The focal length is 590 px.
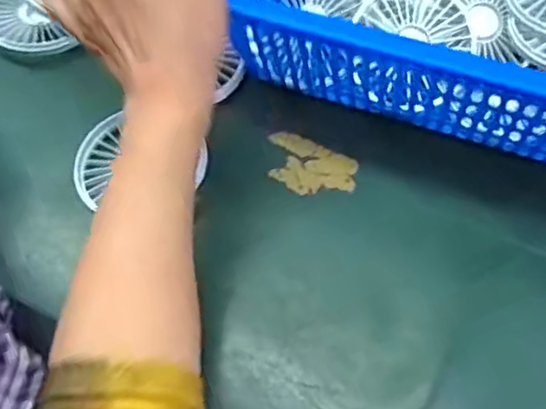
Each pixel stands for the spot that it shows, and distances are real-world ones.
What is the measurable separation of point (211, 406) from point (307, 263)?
10.3cm

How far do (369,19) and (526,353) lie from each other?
243mm

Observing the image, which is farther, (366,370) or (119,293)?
(366,370)

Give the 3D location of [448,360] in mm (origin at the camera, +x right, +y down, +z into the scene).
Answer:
(107, 94, 349)

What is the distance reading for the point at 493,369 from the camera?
347 millimetres

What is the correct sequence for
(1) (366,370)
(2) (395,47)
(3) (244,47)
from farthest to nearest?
(3) (244,47) → (1) (366,370) → (2) (395,47)

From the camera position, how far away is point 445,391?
342 mm

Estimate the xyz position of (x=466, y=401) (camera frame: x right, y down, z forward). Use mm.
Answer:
(115, 116, 340)

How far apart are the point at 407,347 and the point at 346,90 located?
0.18m

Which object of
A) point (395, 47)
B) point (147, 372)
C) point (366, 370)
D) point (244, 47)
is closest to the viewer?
point (147, 372)

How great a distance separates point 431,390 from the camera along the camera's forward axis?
1.122ft

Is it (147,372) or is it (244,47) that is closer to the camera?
(147,372)

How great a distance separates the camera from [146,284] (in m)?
0.30

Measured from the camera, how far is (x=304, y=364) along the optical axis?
0.35m

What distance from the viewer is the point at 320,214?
392 millimetres

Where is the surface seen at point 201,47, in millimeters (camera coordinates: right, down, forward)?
(-37, -83, 314)

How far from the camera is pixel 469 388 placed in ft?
1.12

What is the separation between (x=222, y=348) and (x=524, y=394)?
18.3 cm

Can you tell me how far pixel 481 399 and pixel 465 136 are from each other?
17.2 centimetres

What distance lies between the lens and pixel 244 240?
1.272 feet

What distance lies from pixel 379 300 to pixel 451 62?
150mm

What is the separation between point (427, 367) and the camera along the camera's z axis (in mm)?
347
